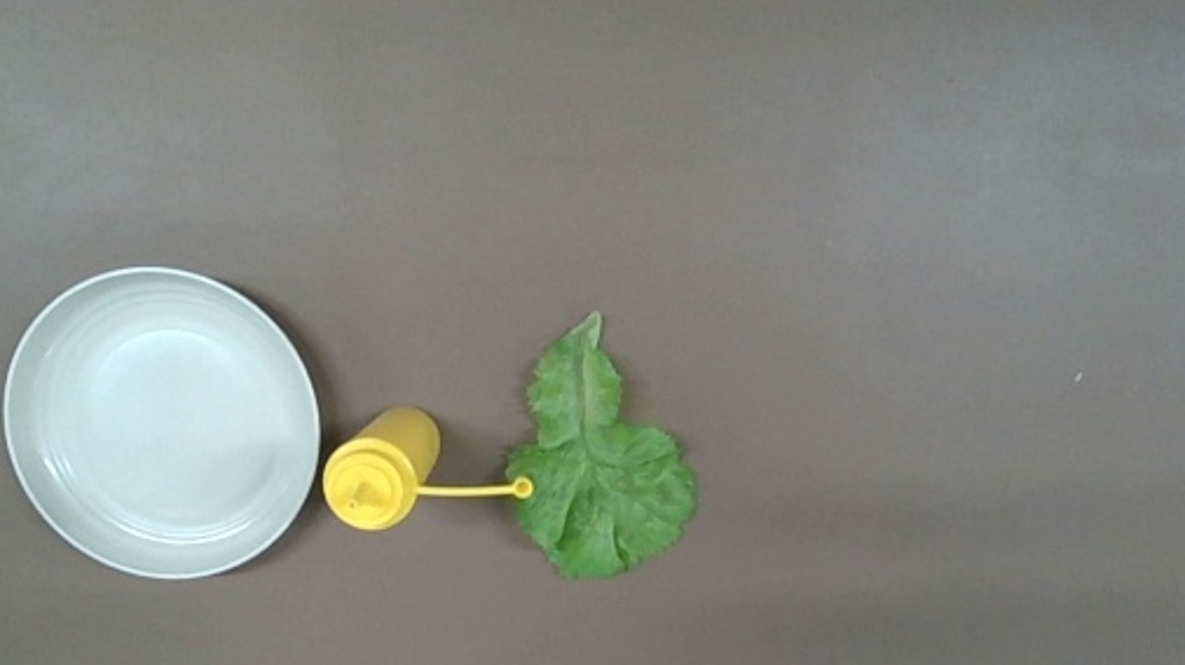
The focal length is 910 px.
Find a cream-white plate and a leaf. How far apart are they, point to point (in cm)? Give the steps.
Cream-white plate: pixel (160, 413), depth ≈ 58.4 cm
Leaf: pixel (612, 499), depth ≈ 59.2 cm
Difference across the image ≈ 29.8 cm
Depth difference = 59.2 − 58.4 = 0.8 cm
Straight-line distance = √(difference across the image² + depth difference²) = √(29.8² + 0.8²) = 29.8 cm
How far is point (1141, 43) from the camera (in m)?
0.548
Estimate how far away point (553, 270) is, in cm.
57.4
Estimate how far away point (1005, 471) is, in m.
0.601
